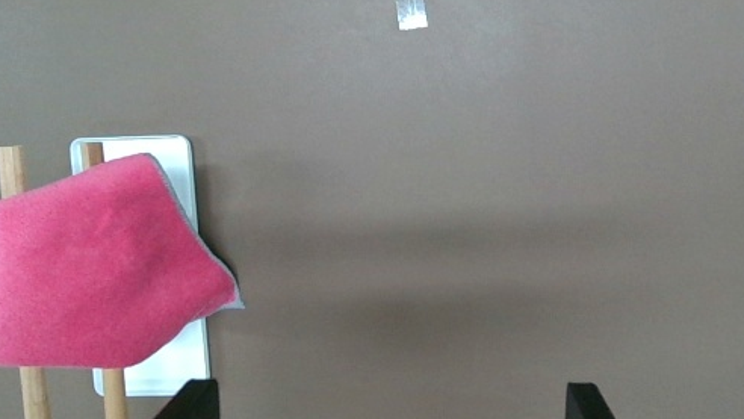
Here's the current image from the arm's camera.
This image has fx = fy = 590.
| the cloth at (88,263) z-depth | 41.5 cm |
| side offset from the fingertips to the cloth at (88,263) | Left by 23.6 cm |
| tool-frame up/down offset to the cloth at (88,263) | Down by 2.6 cm |
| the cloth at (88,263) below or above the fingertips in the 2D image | Above |
